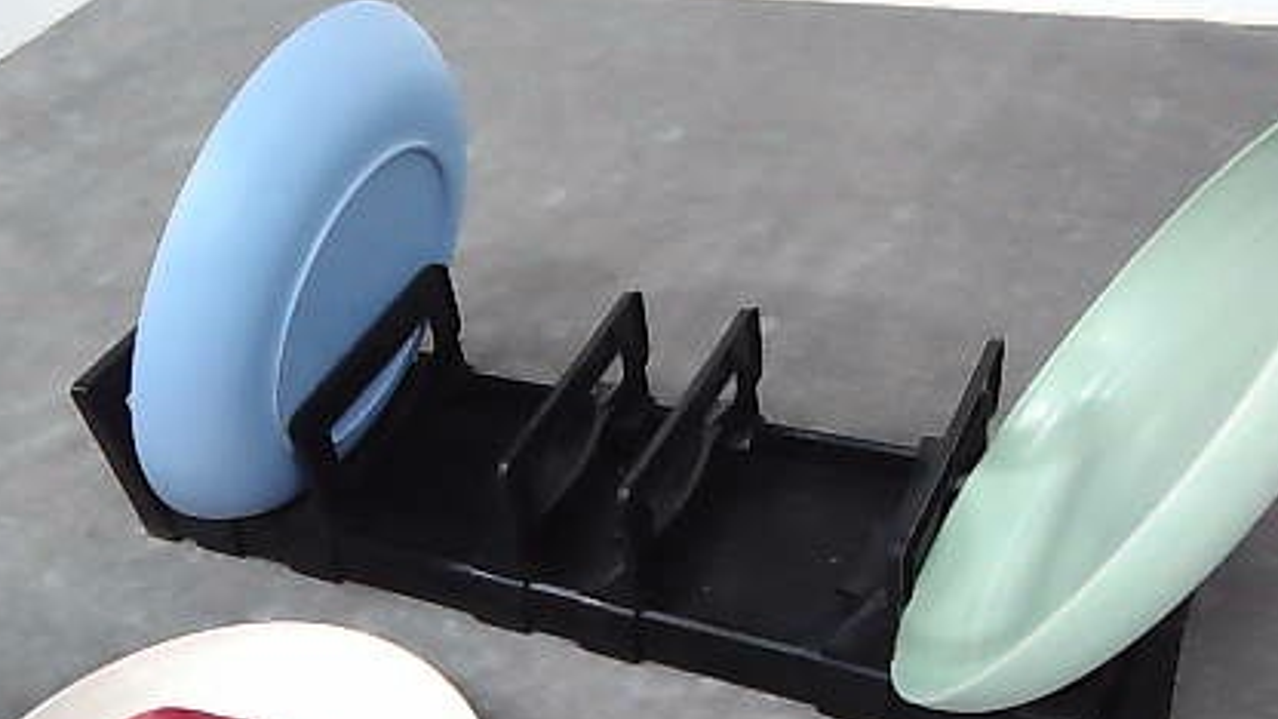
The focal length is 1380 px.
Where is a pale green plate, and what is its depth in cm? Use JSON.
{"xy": [1187, 394], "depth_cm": 42.9}
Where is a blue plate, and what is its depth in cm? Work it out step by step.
Pixel: (327, 185)
Opposite edges: (149, 474), (431, 41)
Size in the image = √((431 − 149)² + (474 − 41)²) = 517 px
True size ≈ 18.4 cm
Depth = focal length × true size ÷ size in the image = 1380 × 18.4 ÷ 517 = 49.1 cm
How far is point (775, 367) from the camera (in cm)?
59.1
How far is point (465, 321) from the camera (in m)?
0.659
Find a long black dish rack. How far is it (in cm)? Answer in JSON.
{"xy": [695, 533], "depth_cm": 52.4}
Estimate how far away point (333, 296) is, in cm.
49.1
